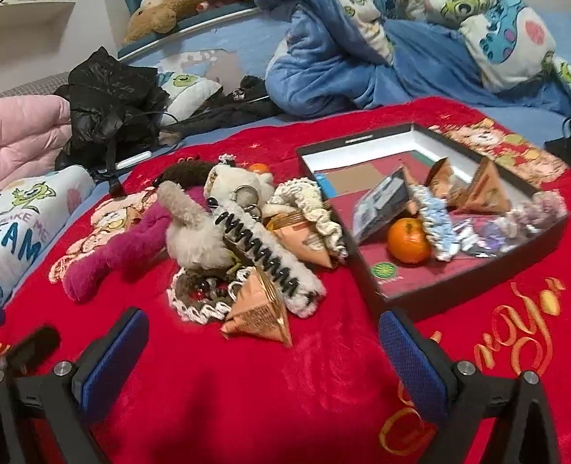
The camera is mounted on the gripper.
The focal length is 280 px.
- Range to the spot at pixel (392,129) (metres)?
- Estimated at 0.411 metres.
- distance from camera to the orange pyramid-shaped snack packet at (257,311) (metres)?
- I'd estimate 0.176 metres.
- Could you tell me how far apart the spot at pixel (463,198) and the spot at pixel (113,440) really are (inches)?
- Looks like 14.1 inches.
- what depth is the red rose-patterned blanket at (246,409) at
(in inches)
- Roughly 5.6 inches.
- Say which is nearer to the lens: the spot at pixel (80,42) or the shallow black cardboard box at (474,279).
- Should be the shallow black cardboard box at (474,279).
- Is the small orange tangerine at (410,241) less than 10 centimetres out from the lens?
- no
